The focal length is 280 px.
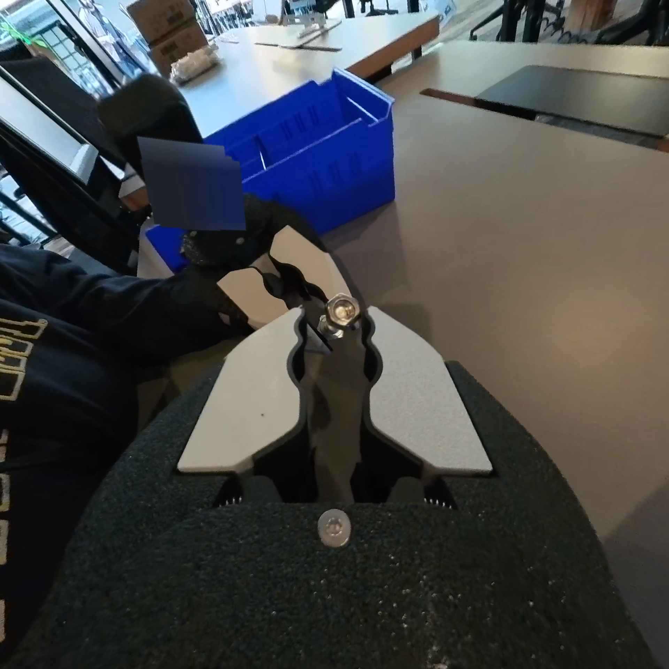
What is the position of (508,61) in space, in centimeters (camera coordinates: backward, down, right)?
(-45.9, -44.7, 28.4)

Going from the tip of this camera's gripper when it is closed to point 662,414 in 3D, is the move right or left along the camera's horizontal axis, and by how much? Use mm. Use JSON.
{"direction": "right", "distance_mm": 187}

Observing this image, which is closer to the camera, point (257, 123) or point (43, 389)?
point (43, 389)

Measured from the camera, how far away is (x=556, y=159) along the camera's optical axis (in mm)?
299

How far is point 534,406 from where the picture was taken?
18.3 cm

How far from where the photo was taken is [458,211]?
305mm

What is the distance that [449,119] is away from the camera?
41.9 cm

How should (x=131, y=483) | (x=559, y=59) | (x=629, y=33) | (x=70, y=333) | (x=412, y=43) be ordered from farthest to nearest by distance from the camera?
(x=629, y=33)
(x=412, y=43)
(x=559, y=59)
(x=70, y=333)
(x=131, y=483)

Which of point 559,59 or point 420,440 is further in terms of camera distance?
point 559,59

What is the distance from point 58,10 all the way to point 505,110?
1424mm

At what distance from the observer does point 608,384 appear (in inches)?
6.93

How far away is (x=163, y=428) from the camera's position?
70 millimetres

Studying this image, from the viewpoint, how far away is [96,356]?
258 mm

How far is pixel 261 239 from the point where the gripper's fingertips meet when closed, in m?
0.10

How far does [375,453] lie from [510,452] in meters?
0.03

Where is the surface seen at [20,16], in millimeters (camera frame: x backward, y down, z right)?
(-3389, -3835, -3793)

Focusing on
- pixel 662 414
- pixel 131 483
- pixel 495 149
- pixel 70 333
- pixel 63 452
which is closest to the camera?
pixel 131 483

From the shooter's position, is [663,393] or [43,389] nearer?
[663,393]

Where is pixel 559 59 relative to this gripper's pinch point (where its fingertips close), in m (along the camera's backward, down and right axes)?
(-0.268, -0.391, 0.329)

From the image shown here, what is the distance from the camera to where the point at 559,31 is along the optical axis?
6.601ft

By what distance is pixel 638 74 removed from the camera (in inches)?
13.08

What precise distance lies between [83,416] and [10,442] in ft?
0.12

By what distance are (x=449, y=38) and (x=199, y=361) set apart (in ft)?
12.62

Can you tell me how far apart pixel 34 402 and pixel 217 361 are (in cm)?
13.6

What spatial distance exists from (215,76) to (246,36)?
66.6cm

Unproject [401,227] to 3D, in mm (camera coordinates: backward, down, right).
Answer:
(-321, -123, 76)

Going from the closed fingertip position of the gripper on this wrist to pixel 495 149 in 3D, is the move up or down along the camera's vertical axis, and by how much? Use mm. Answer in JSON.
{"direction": "up", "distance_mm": 215}
